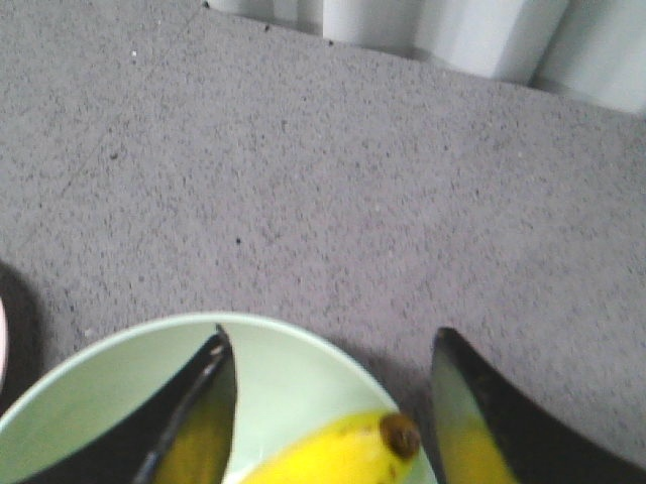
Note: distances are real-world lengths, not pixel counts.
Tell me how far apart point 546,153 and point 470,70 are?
0.11m

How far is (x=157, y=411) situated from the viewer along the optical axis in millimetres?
80

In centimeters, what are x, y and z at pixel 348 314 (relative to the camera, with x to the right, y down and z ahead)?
(1.4, 5.5, 32.7)

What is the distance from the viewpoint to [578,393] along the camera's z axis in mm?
307

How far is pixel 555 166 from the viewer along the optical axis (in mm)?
396

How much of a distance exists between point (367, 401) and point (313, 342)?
35 mm

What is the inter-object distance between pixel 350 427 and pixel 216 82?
0.33 metres

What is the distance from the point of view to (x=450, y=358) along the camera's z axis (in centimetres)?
9.4

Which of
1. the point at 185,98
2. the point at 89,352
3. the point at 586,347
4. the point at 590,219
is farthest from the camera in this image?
the point at 185,98

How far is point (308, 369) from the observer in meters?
0.23

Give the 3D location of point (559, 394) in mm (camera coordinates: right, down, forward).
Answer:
(143, 101, 307)

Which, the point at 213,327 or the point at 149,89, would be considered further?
the point at 149,89

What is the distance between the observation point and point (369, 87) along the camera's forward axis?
0.43 metres

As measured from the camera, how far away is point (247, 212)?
0.36 meters

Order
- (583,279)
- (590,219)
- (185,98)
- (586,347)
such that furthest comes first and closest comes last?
1. (185,98)
2. (590,219)
3. (583,279)
4. (586,347)

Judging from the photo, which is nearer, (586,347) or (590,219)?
(586,347)

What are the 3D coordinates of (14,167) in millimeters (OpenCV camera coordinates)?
(-237, -48, 378)

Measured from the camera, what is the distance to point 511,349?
1.050 ft

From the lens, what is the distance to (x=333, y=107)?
0.42 meters

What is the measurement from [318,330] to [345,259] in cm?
5.5

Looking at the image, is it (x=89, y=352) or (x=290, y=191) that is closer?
(x=89, y=352)

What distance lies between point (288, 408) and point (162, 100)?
28.3cm

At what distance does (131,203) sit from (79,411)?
174mm
